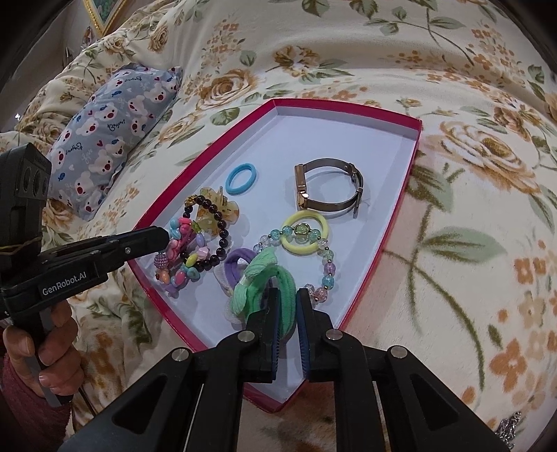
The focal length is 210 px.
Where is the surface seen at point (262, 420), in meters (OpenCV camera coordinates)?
(-0.012, 0.111, 0.094)

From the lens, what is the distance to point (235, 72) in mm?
397

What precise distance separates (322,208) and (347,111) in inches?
6.14

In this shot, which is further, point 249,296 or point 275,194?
point 275,194

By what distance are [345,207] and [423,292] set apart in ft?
0.286

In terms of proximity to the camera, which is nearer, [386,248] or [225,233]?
[386,248]

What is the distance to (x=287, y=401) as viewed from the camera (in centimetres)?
8.2

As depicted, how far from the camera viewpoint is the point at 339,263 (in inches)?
5.70

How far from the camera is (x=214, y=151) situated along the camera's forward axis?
23.8cm

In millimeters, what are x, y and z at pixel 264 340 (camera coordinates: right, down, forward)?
(-7, 41, 78)

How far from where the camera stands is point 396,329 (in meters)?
0.107

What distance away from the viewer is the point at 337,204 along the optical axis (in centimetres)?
16.0

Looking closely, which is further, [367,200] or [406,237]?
[367,200]

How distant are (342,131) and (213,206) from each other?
0.173 m

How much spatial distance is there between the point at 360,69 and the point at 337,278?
0.420 m

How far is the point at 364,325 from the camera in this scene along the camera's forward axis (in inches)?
4.53

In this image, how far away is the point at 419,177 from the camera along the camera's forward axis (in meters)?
0.166

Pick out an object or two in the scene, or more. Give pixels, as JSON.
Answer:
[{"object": "blue bear-print pillow", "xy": [111, 131]}, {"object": "green bow hair tie", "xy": [265, 282]}, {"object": "pastel bead bracelet", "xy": [303, 232]}, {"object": "silvery chain", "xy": [509, 425]}, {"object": "colourful bead bracelet", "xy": [184, 257]}, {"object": "dark bead bracelet", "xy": [223, 232]}]
